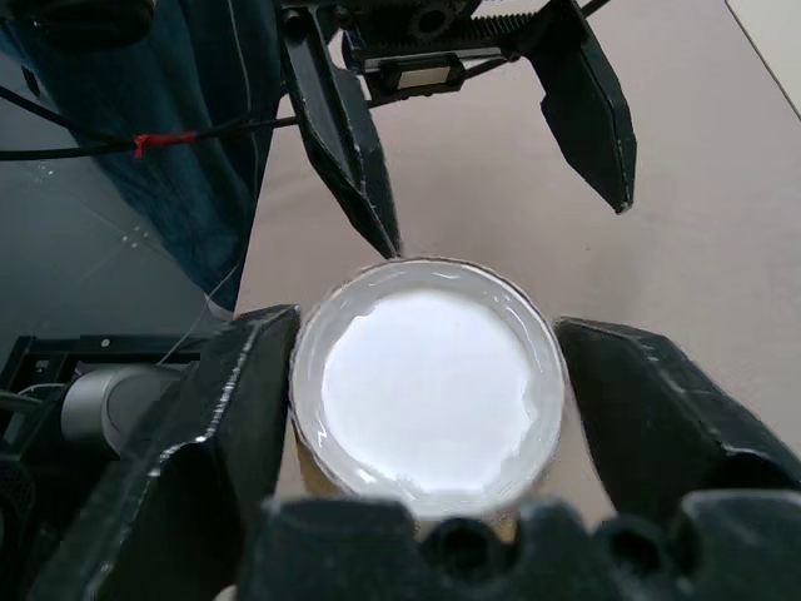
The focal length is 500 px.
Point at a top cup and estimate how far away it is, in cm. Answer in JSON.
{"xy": [427, 381], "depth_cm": 9.2}
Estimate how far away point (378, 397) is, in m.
0.091
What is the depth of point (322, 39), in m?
0.128
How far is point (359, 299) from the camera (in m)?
0.100
